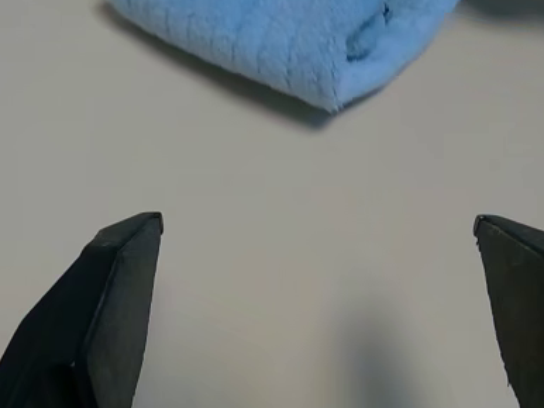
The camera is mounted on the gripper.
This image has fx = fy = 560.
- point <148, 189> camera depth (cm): 20
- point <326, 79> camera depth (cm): 21
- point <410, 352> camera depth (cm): 17
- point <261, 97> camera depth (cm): 24
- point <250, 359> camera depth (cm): 16
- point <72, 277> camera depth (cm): 9
